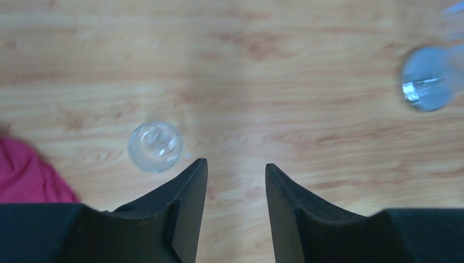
<question>Is the pink cloth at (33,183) right of the gripper or left of it?</question>
<answer>left</answer>
<question>What's the approach-axis offset to the pink cloth from the fingertips (metres)? Just the number.</question>
<answer>0.079</answer>
